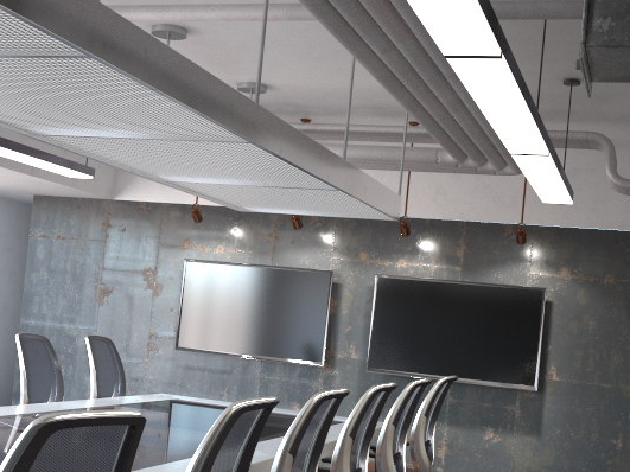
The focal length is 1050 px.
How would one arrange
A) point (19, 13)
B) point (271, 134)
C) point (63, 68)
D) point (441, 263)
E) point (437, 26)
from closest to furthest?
point (19, 13)
point (437, 26)
point (63, 68)
point (271, 134)
point (441, 263)

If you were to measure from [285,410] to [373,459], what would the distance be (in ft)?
8.72

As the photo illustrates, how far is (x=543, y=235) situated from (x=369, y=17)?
5560 millimetres

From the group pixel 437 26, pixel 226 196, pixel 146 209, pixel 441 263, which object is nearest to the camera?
pixel 437 26

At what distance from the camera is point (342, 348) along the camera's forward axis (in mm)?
10421

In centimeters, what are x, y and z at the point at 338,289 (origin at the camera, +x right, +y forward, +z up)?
(23, 1049, -54)

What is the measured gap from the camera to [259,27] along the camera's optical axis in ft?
23.2

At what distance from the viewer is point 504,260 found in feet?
32.9

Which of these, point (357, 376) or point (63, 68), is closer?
point (63, 68)

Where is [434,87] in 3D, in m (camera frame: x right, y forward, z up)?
(0.66, 5.93, 0.82)

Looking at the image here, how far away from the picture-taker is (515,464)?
9.81 m

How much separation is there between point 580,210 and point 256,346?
3391 mm

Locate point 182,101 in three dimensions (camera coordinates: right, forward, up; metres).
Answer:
(-0.56, 4.41, 0.56)

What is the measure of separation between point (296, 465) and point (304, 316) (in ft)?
19.2

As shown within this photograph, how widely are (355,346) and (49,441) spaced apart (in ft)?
25.8

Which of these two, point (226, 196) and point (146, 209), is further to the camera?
point (146, 209)

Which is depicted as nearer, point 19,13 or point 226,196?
point 19,13

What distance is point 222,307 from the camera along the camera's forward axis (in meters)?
10.7

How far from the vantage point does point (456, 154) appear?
26.5ft

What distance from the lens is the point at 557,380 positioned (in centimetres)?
979

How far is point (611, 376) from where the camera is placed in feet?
31.7

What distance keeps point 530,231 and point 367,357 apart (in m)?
1.98

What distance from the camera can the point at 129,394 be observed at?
36.2ft
